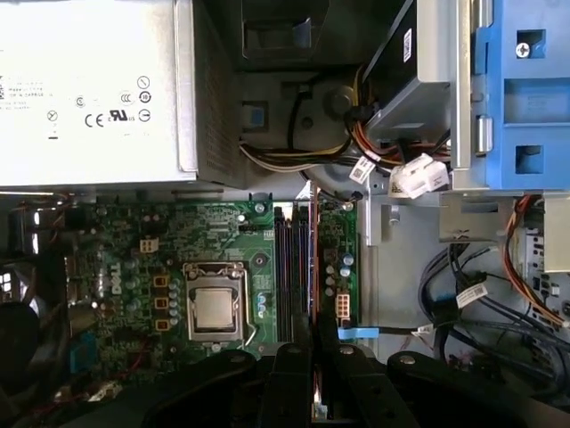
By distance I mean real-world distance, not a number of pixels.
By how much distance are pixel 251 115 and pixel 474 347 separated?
0.876 ft

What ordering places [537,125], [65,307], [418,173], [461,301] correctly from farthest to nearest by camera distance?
[461,301] > [65,307] > [418,173] > [537,125]

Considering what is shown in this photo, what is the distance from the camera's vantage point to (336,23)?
0.201m

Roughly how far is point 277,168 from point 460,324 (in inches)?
7.89

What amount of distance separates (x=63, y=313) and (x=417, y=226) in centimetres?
28.4

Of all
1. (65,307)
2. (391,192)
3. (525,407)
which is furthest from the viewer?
(65,307)

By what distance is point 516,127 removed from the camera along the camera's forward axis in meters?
0.132

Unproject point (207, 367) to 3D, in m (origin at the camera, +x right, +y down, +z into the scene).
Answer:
(-0.022, 0.043, 0.100)

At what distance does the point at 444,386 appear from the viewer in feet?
0.303

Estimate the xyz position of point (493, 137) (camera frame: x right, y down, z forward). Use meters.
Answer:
(0.082, -0.031, 0.137)

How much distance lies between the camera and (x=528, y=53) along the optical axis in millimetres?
135

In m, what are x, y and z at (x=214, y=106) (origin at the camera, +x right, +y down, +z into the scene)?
(-0.038, -0.059, 0.185)

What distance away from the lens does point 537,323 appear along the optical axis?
277 millimetres

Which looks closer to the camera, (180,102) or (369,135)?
(180,102)

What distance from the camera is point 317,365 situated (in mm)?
130

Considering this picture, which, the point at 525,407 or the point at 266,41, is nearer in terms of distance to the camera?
the point at 525,407

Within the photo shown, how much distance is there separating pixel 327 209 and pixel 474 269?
5.65 inches

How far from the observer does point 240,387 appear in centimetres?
10.3

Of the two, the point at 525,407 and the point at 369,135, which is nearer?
the point at 525,407

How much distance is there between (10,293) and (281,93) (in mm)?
235

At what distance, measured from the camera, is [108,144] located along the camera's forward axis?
14.7 cm

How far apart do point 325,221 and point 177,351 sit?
0.167 meters

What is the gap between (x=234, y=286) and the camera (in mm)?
291
